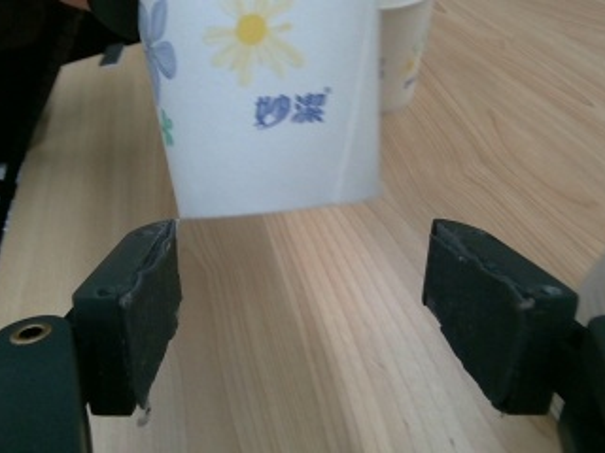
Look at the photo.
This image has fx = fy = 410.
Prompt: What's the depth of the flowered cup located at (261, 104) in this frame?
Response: 87mm

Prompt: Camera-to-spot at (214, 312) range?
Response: 215mm

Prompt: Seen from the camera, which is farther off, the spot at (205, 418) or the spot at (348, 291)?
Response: the spot at (348, 291)

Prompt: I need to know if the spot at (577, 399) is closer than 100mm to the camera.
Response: yes

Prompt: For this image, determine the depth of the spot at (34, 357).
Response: 57mm

